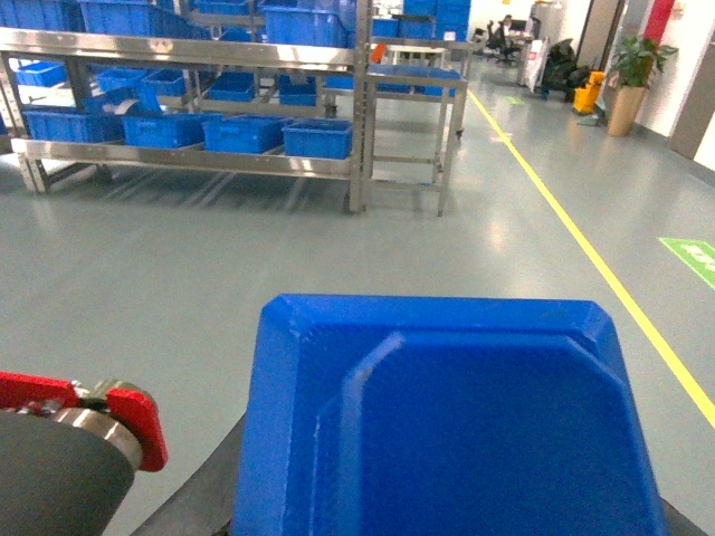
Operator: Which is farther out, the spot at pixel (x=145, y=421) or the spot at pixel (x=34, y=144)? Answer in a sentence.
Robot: Of the spot at pixel (x=145, y=421) and the spot at pixel (x=34, y=144), the one with the larger depth is the spot at pixel (x=34, y=144).
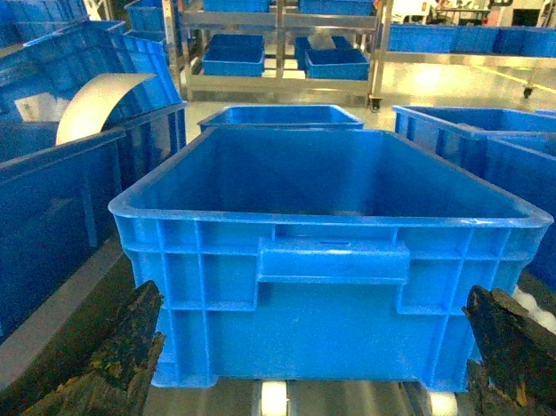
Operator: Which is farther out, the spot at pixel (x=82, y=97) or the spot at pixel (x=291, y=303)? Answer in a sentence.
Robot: Of the spot at pixel (x=82, y=97) and the spot at pixel (x=291, y=303), the one with the larger depth is the spot at pixel (x=82, y=97).
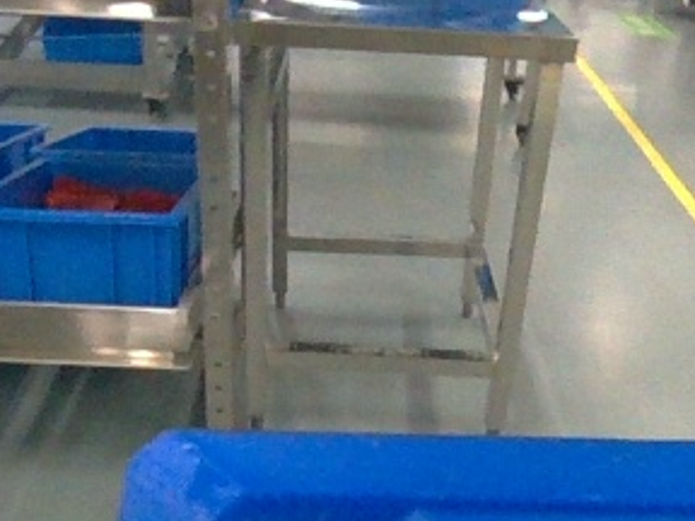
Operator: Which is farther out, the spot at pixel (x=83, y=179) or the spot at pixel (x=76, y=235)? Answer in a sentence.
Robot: Of the spot at pixel (x=83, y=179) and the spot at pixel (x=76, y=235), the one with the larger depth is the spot at pixel (x=83, y=179).
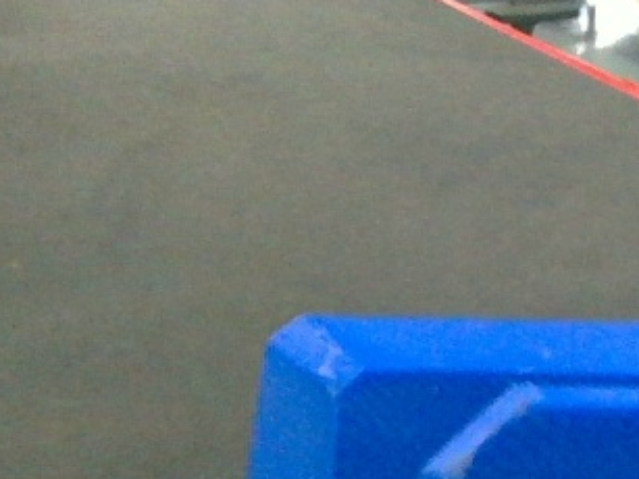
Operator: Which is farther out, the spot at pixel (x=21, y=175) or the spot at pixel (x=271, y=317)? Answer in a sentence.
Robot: Of the spot at pixel (x=21, y=175) and the spot at pixel (x=271, y=317), the one with the larger depth is the spot at pixel (x=21, y=175).
